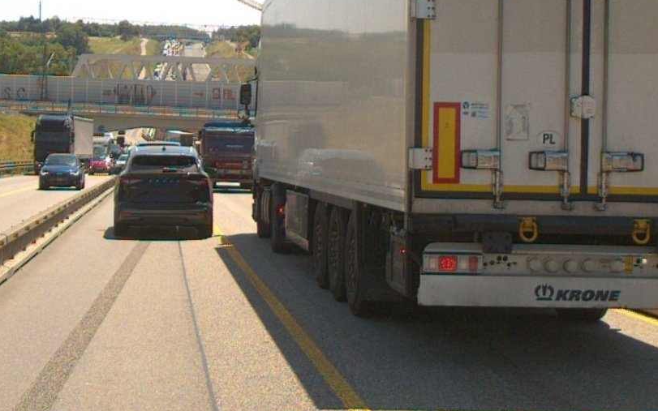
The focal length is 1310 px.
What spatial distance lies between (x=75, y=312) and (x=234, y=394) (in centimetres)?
426

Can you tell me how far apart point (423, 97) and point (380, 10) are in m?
2.05

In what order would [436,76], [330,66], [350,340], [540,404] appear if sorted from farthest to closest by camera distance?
[330,66]
[350,340]
[436,76]
[540,404]

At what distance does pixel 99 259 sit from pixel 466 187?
1010 cm

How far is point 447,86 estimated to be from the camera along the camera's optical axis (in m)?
9.11

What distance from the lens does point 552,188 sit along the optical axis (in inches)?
365

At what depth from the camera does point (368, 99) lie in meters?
11.7

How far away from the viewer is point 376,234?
11724 millimetres

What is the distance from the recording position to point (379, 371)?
9.25 meters

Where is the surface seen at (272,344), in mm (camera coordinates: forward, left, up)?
(10404, 449, -1049)

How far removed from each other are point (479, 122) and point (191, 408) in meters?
2.86

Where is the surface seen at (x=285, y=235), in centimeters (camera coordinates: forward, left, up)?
(1971, 66, -42)

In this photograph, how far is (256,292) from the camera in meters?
14.5

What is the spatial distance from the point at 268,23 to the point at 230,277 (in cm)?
737

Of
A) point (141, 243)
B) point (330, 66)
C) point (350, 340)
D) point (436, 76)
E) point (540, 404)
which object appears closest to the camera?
point (540, 404)

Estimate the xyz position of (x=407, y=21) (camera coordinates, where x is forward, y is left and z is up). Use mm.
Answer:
(9961, -591, 1329)

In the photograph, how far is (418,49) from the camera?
9638 mm

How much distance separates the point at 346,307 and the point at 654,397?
4893 mm

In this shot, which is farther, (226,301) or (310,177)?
(310,177)

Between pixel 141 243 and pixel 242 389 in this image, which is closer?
pixel 242 389

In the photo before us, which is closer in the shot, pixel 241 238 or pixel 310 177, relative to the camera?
pixel 310 177

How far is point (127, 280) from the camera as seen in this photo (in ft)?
50.7

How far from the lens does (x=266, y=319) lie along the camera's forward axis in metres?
12.0
